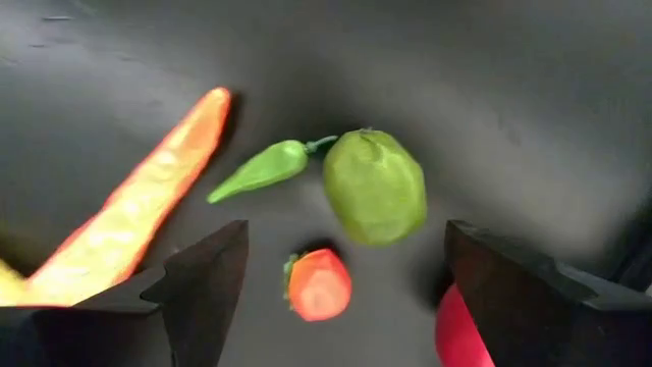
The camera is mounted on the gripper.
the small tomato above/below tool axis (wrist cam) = 5 centimeters down
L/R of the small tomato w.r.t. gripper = left
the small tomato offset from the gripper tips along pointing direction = 4 centimeters
